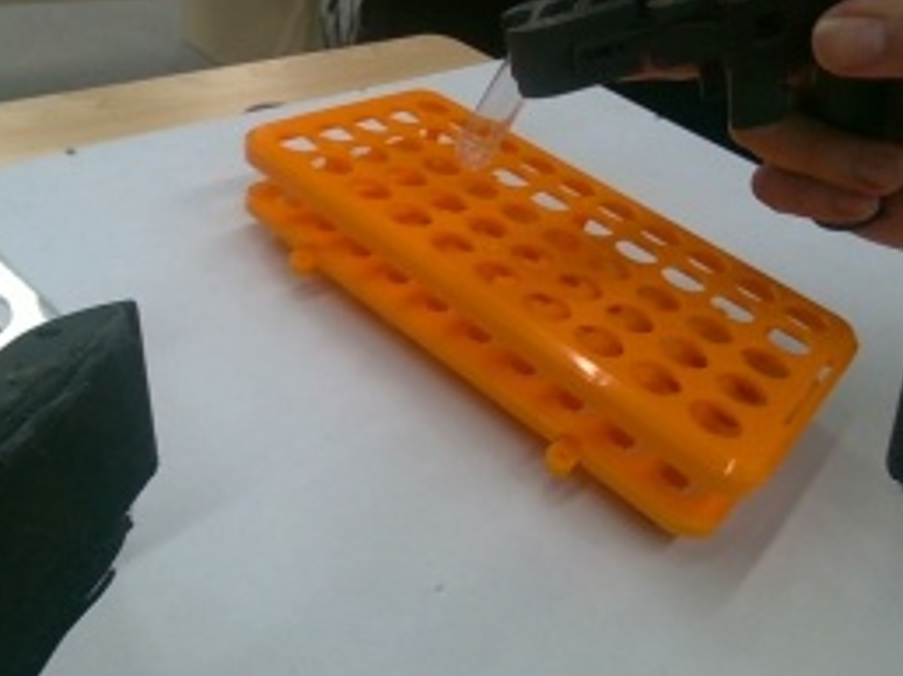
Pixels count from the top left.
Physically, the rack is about 0.241 m in length.
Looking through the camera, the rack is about 0.268 m away.
